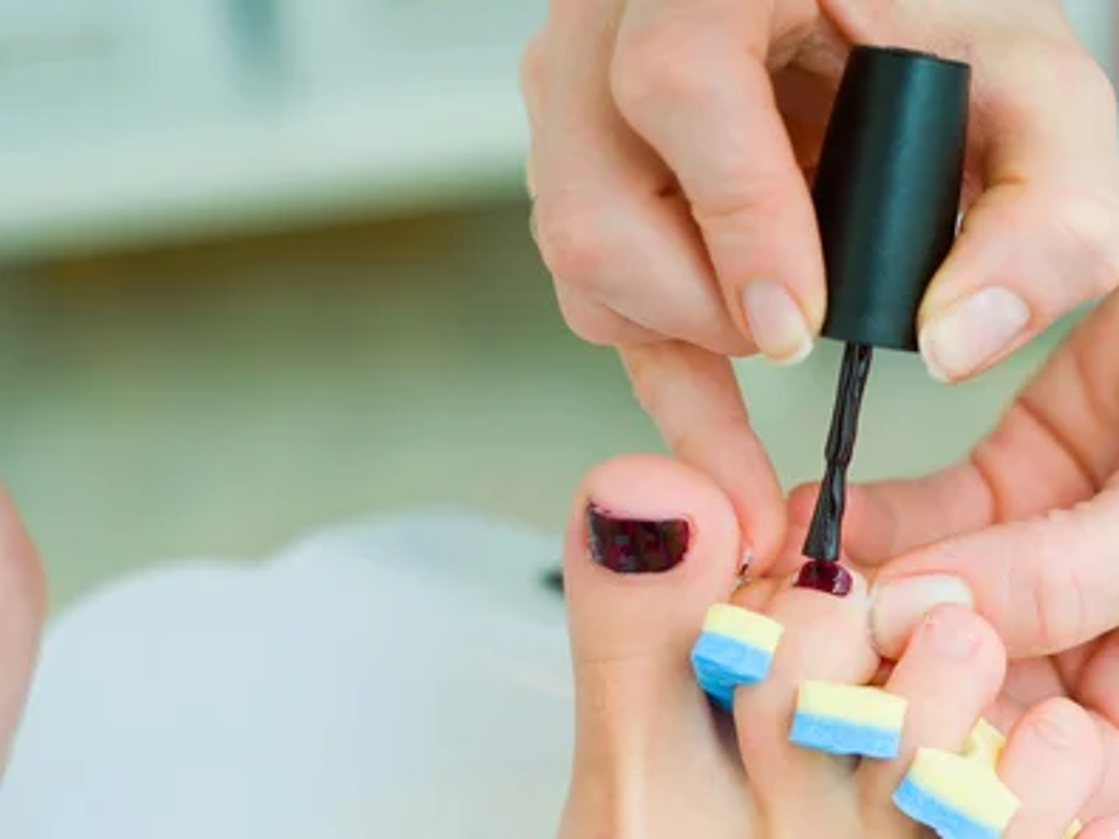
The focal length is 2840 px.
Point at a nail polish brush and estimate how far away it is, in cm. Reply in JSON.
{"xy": [882, 242], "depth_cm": 36.7}
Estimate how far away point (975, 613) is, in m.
0.400
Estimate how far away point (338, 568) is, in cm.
45.1
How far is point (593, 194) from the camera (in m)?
0.394
